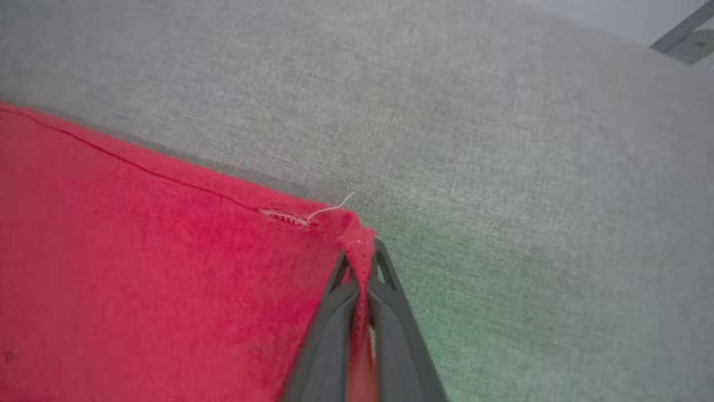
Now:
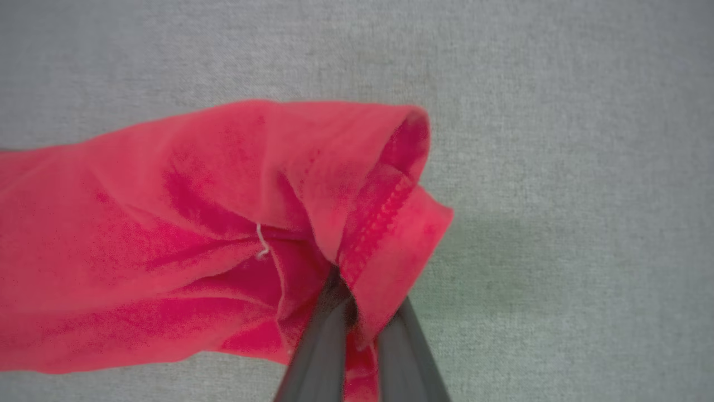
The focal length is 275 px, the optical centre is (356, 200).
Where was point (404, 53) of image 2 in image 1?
[618, 337]
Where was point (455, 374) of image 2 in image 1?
out of view
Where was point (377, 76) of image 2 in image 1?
[585, 361]
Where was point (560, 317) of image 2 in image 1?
out of view
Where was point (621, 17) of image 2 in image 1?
out of view
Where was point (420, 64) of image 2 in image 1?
[631, 356]
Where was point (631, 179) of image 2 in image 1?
out of view
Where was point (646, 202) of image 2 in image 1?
out of view
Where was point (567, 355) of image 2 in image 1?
out of view
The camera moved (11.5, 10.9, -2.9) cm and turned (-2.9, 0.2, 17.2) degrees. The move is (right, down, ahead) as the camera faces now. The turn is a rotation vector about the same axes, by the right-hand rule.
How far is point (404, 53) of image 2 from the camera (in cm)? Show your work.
Match in image 1: (618, 337)
Lens distortion: too large to triangulate
Depth ~ 16.4 cm
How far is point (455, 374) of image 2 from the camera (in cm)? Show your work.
Match in image 1: out of view, so can't triangulate
Depth ~ 14.1 cm
